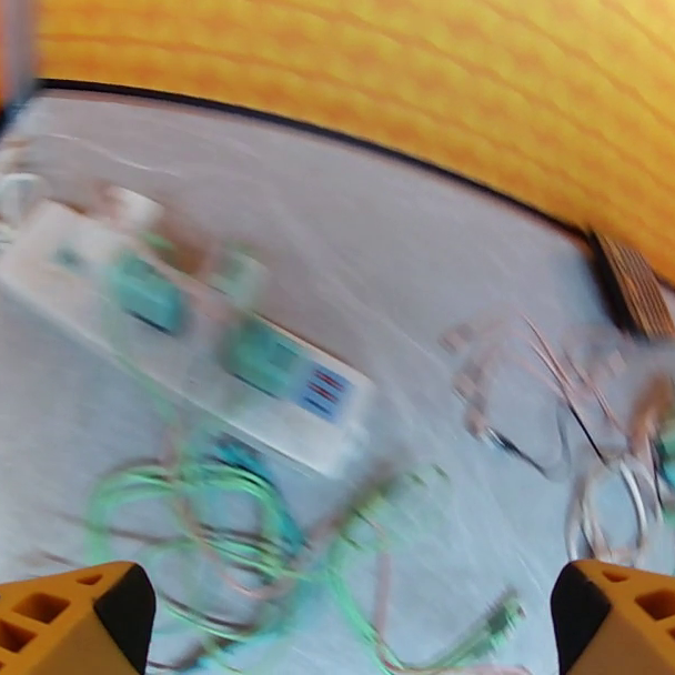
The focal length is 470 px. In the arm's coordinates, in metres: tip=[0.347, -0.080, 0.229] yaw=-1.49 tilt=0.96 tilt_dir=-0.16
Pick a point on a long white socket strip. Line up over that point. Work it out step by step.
Long white socket strip: at (68, 296)
Going straight down, the gripper lands at: (238, 566)
Error right in the image ≈ -0.142 m
Error up in the image ≈ 0.164 m
Image right, in the arm's axes = (cos(yaw), sin(yaw)) = (cos(-1.49), sin(-1.49)) = (0.081, -0.997)
Image up, in the arm's axes = (-sin(yaw), cos(yaw)) = (0.997, 0.081)
Move = error right × image right + error up × image up = -0.142 × (0.081, -0.997) + 0.164 × (0.997, 0.081) = (0.152, 0.155) m
New position = tip + move = (0.347, -0.080) + (0.152, 0.155) = (0.499, 0.075) m
Distance to move = √(0.152² + 0.155²) = 0.217 m
Lined up before the move (within 0.02 m)? 0.217 ≥ 0.02, so no
